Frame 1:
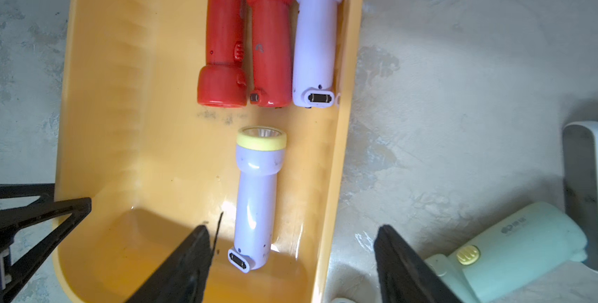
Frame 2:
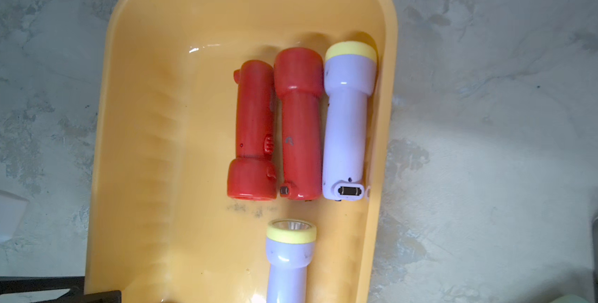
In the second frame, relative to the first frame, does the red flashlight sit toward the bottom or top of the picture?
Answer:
bottom
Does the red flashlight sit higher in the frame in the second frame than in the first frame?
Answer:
no
